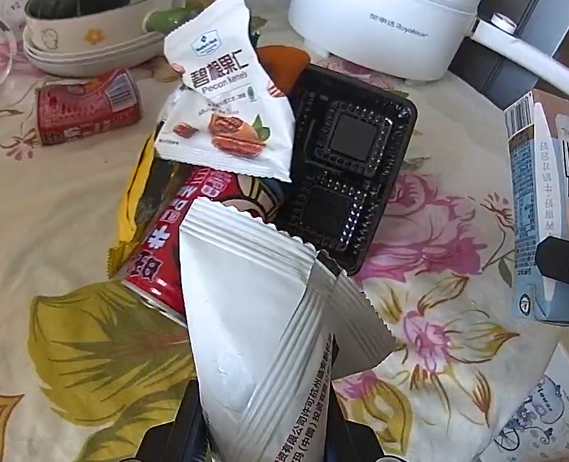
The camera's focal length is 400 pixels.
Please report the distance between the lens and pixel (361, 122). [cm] Somewhere near 23.6 cm.
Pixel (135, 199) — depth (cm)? Roughly 19.4 cm from the viewpoint.
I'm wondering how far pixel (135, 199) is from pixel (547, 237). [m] 0.197 m or so.
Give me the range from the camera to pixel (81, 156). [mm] 273 mm.
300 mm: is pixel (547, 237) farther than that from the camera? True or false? False
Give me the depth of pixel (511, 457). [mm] That's 419 mm.
